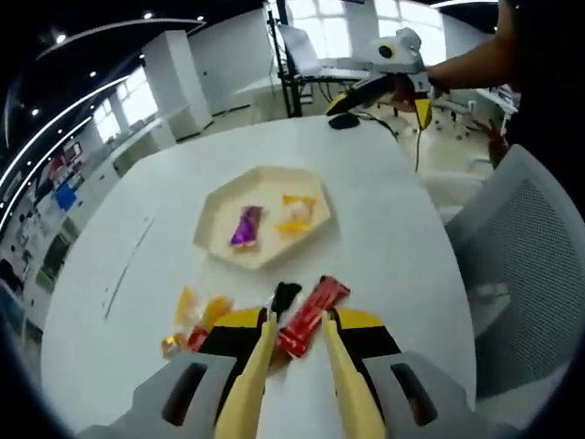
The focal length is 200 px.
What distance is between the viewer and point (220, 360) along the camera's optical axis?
2.21 inches

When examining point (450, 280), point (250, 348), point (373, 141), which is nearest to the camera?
point (250, 348)

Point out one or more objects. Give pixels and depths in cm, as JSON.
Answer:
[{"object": "hexagonal tray", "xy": [216, 210], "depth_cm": 33.7}, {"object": "red snack bar", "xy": [312, 316], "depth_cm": 18.3}, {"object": "white table", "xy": [395, 238], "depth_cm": 24.2}]

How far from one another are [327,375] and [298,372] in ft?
0.10

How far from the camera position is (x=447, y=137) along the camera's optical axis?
190.4 centimetres

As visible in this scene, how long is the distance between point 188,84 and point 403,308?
4.52 meters

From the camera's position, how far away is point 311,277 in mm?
229

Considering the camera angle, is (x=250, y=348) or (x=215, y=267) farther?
(x=215, y=267)

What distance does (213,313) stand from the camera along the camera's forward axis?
0.20 meters

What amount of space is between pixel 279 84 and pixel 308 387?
2162mm

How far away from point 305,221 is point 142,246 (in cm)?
34.3

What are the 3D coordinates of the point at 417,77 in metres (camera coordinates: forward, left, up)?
(0.191, -0.179, 0.209)

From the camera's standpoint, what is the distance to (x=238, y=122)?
10.871 ft

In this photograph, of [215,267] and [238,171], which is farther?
[238,171]

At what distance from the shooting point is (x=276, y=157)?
1.483 feet

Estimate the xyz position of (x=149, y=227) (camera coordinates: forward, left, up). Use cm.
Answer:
(36.9, 32.8, -1.8)

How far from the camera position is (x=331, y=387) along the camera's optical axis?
0.14 meters

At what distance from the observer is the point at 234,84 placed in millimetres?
3607
